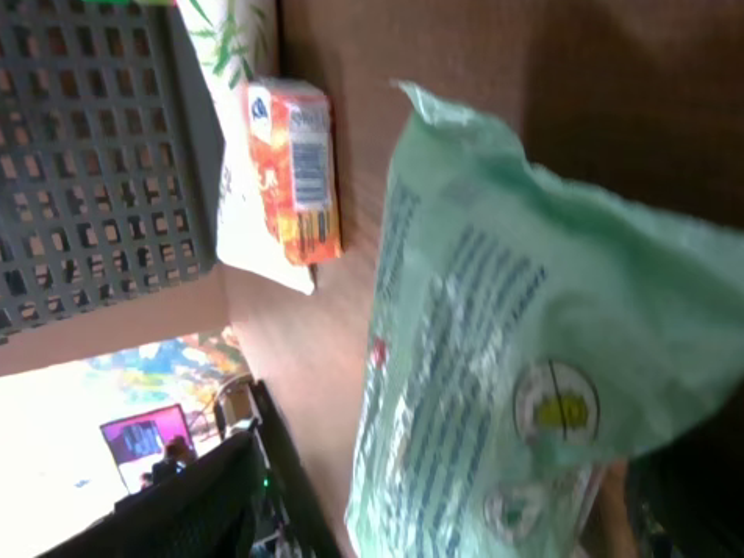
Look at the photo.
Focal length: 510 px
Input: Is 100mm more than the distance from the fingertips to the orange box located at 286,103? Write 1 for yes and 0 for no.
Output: 0
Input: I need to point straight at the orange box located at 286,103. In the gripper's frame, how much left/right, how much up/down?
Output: left by 64mm / up by 50mm
